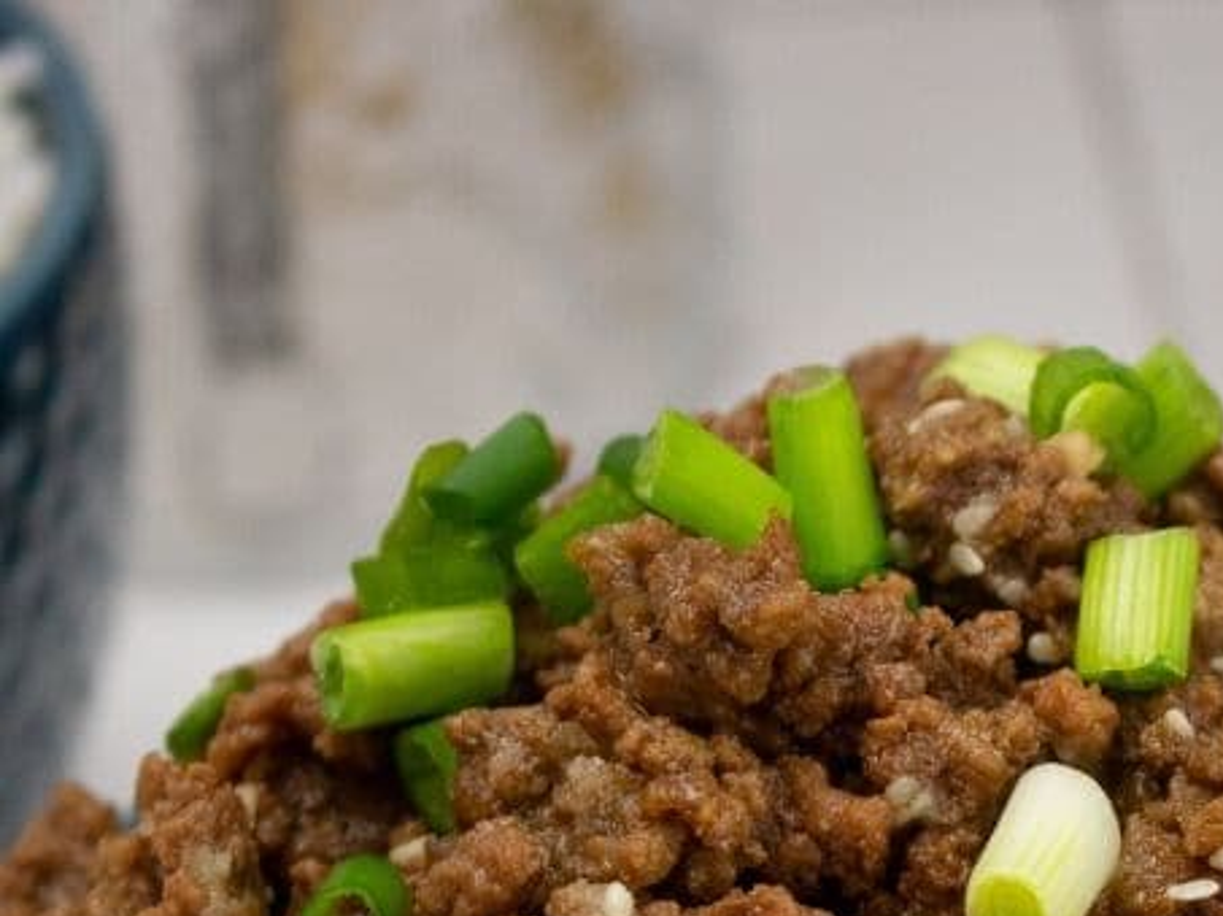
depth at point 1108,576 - 342 mm.
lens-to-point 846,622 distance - 337 mm.
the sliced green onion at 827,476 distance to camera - 348 mm.
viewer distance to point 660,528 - 342 mm.
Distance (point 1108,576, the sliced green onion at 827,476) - 24 mm.
